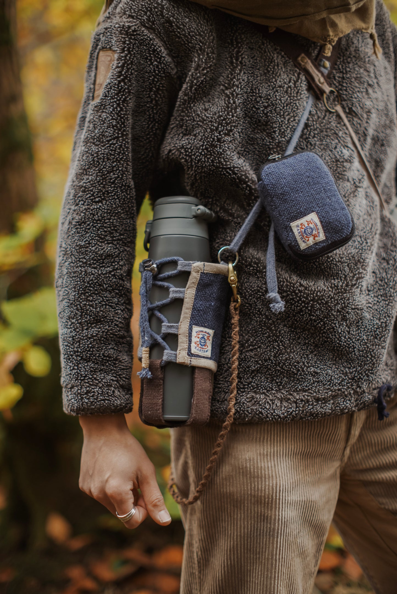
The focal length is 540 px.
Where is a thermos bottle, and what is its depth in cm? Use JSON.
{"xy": [188, 246], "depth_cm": 63.3}
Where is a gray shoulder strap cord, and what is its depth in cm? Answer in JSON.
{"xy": [322, 92], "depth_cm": 65.7}
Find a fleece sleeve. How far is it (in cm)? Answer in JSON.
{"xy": [109, 210], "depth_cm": 64.3}
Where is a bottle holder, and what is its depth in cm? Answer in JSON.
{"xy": [188, 333], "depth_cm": 61.6}
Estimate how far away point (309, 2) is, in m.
0.594
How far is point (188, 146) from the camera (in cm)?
63.6
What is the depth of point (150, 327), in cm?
63.2
